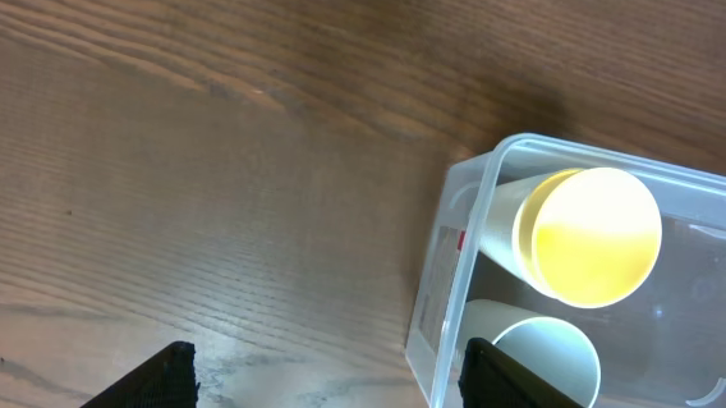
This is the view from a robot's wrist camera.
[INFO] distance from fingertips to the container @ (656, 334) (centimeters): 38.7
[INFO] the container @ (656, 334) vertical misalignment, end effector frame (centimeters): 17.2 down
